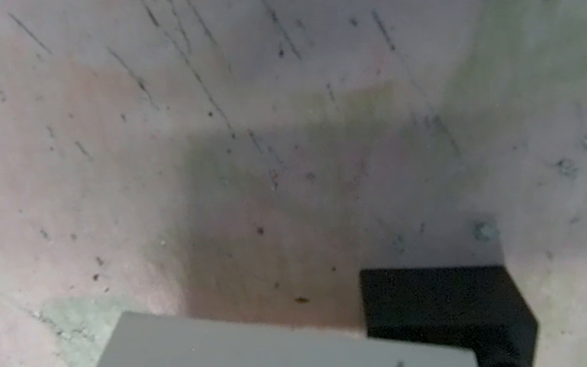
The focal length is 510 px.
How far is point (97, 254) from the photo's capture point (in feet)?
0.382

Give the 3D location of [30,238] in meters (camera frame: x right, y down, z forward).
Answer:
(-0.061, 0.012, 0.116)

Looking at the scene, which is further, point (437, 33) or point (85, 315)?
point (85, 315)

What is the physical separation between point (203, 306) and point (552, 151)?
8.1 cm

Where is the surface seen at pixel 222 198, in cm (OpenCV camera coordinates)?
(-1.5, 0.3, 11.0)

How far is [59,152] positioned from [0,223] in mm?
23

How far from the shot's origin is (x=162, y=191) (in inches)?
4.34

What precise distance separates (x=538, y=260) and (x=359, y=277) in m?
0.038

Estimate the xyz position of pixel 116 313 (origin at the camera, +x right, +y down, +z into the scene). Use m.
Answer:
(-0.043, 0.029, 0.122)

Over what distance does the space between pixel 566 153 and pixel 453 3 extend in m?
0.036

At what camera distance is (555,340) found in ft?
0.395

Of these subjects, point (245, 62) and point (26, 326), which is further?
point (26, 326)

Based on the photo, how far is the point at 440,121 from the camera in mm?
103

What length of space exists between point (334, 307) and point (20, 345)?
80mm

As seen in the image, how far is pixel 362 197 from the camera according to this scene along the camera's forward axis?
0.358 feet

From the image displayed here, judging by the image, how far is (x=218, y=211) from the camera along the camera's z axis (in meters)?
0.112

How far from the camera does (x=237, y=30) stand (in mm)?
98

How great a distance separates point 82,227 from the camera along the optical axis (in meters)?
0.114

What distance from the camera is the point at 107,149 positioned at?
107 millimetres

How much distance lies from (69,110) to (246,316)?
58mm
